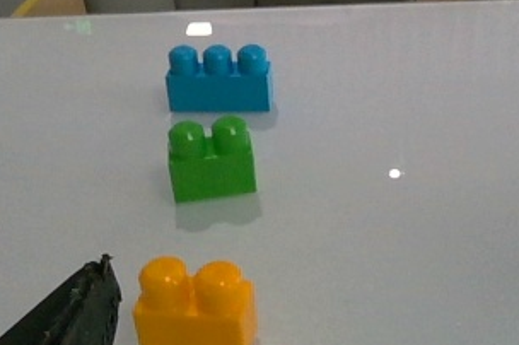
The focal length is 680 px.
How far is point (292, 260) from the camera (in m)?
0.47
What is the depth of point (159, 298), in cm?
37.8
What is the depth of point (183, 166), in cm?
51.2
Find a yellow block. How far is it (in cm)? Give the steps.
Pixel: (198, 313)
Edges: (135, 306), (256, 316)
Apparent span = √((256 - 135)² + (316 - 306)²) = 121 px
True span ≈ 6.9 cm
Distance from the camera = focal length × true span / apparent span = 680 × 6.9 / 121 = 38.8 cm
